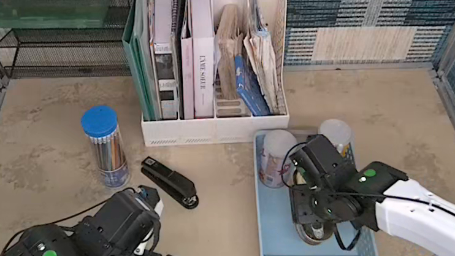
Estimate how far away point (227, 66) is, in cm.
106.7
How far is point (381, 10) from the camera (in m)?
1.147
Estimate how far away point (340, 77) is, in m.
1.218
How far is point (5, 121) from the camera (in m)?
1.136
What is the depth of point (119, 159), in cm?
95.4
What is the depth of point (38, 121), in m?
1.140
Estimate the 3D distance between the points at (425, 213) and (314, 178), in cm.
17.4
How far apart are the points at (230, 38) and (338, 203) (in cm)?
50.1
